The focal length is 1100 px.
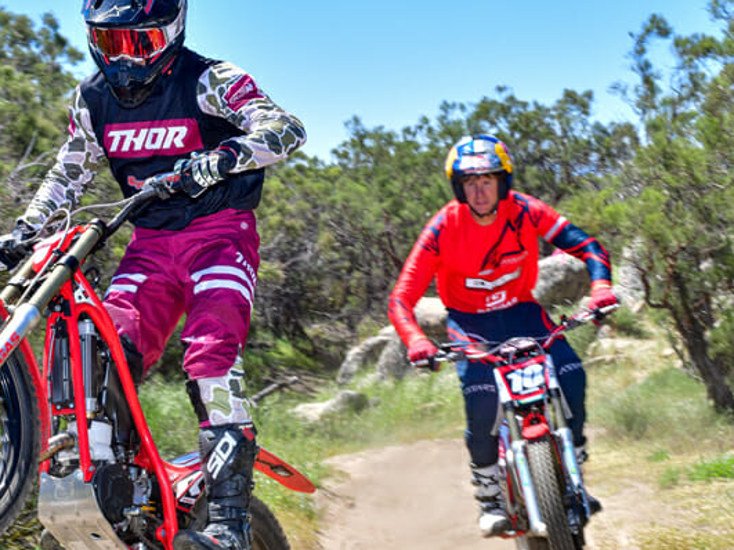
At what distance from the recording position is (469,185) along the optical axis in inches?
280

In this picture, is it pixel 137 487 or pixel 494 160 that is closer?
pixel 137 487

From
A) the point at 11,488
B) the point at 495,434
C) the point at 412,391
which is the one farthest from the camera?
the point at 412,391

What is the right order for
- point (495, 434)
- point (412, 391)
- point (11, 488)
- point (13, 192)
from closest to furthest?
point (11, 488) → point (495, 434) → point (13, 192) → point (412, 391)

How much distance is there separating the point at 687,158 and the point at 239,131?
7.63 meters

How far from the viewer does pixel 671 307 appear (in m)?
13.3

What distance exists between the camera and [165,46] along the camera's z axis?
14.6ft

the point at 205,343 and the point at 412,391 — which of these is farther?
the point at 412,391

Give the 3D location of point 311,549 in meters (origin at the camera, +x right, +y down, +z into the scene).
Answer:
(-0.47, 2.31, 9.10)

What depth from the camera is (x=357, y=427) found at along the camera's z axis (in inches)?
670

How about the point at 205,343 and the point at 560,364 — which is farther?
the point at 560,364

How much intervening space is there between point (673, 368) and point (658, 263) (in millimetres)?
4448

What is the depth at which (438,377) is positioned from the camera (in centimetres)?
1947

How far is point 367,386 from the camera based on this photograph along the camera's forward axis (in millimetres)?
20275

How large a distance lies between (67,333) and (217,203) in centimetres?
92

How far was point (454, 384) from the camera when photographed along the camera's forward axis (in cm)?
1864

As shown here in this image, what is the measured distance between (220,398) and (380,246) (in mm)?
21157

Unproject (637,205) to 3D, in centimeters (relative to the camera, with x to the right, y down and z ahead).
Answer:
(297, -76, 1220)

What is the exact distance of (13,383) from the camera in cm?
382

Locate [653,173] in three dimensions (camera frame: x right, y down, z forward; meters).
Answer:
(3.09, -1.09, 12.05)

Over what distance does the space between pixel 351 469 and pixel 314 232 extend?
12246 mm

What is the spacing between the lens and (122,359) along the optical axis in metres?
4.11

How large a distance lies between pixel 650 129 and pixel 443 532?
5.27m
